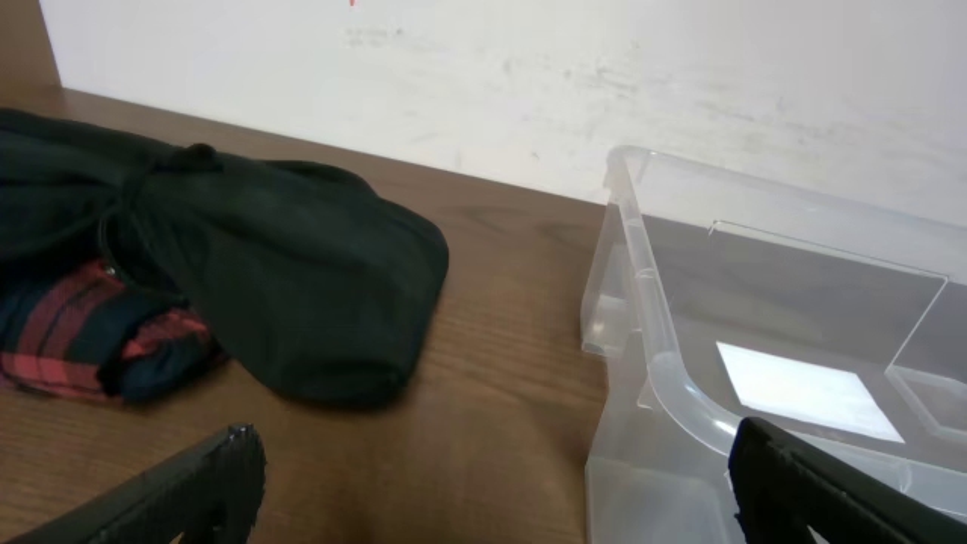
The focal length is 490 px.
(1) Please report the distance between the fingertips and the dark garment @ x=304, y=265. Reply in plain English.
Solution: The Euclidean distance from the gripper fingertips to the dark garment @ x=304, y=265 is 20.2cm.
(2) Which is closer to the manipulator's fingertips, the container @ x=774, y=307 or the red-and-navy plaid cloth @ x=98, y=342? Reply in plain English.
Solution: Between the container @ x=774, y=307 and the red-and-navy plaid cloth @ x=98, y=342, the end effector is closest to the red-and-navy plaid cloth.
